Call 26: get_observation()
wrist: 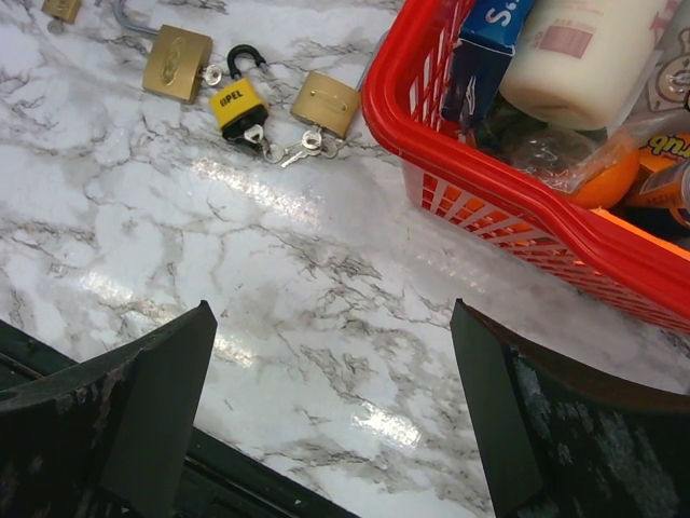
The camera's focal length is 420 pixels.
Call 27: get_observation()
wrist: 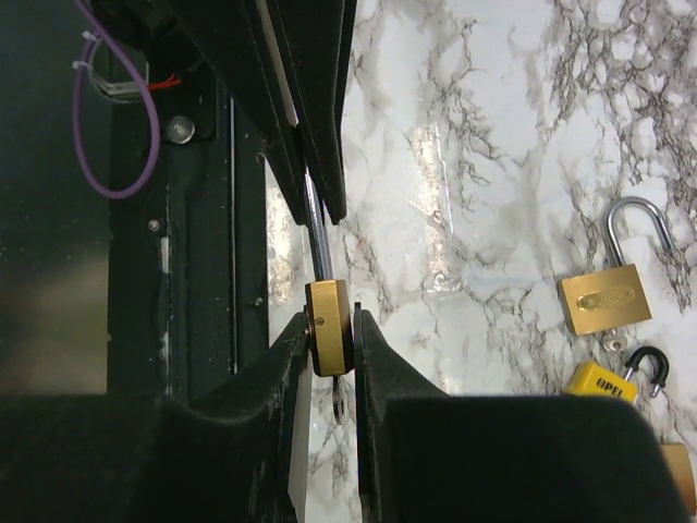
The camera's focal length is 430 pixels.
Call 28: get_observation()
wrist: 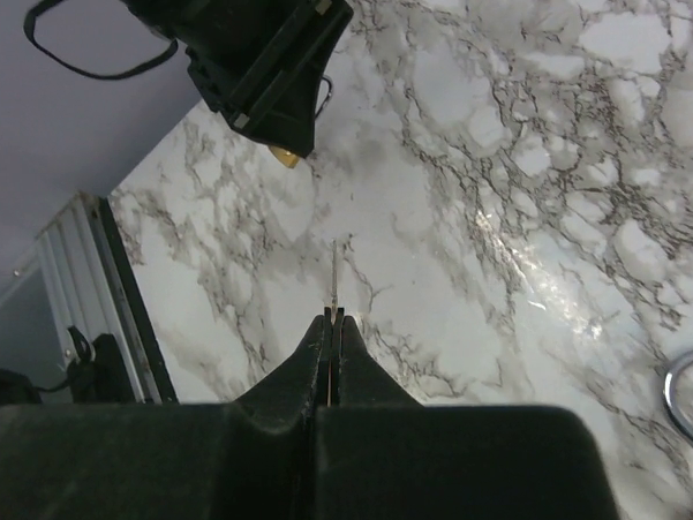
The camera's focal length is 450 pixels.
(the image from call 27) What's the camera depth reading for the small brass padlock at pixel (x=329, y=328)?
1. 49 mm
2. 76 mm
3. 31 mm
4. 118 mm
4
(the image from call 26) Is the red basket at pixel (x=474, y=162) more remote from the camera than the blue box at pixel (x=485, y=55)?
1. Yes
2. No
2
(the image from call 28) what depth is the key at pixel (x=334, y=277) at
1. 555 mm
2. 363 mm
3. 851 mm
2
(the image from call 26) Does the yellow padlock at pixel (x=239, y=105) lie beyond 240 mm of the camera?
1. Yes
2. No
1
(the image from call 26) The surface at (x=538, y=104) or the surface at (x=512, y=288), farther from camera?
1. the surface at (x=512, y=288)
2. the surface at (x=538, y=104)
1
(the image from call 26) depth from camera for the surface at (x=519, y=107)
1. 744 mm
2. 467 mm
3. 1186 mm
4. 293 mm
4
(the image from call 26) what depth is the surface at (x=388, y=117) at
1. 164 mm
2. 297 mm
1
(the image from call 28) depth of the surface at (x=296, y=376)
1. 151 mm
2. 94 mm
2
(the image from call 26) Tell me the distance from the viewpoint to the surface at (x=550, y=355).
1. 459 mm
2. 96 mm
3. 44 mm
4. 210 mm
2
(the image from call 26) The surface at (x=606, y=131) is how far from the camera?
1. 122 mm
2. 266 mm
2
